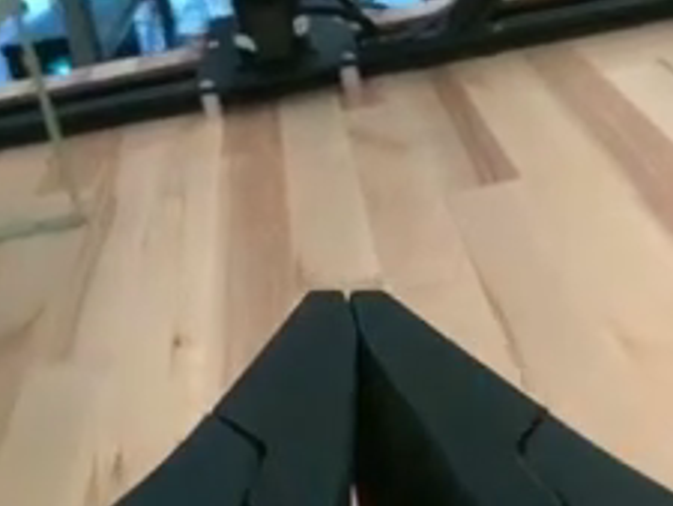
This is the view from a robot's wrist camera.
The picture puts the spot at <608, 393> at a depth of 39.0 centimeters.
In the real scene, the spot at <82, 247> and the spot at <204, 495> are separated by 54.1 centimeters, point to point.
Of the spot at <204, 495> and the spot at <82, 247>, the shallower in depth is the spot at <204, 495>.
The spot at <483, 417> appears at a camera distance of 7.6 centimeters.
Weighing the spot at <366, 67> against the spot at <444, 199> for camera distance, the nearer is the spot at <444, 199>.
The spot at <441, 366> appears at a camera distance of 8.6 centimeters.
